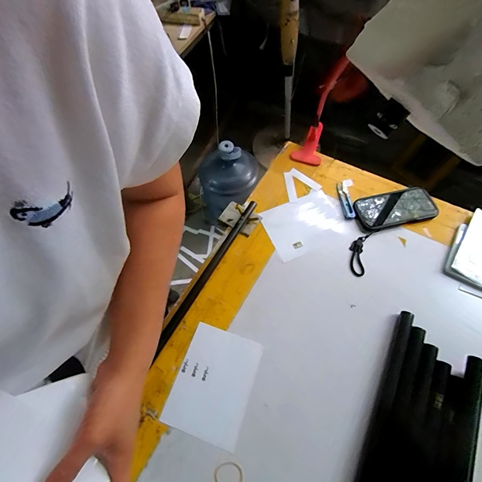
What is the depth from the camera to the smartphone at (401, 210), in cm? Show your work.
Edges: (356, 217), (433, 200)
Physical span parallel to the image plane ≈ 17.1 cm
Span in pixels = √((433 - 356)² + (217 - 200)²) = 79 px
Focal length ≈ 280 px
Distance from the camera = focal length × physical span / span in pixels = 280 × 17.1 / 79 = 60.6 cm
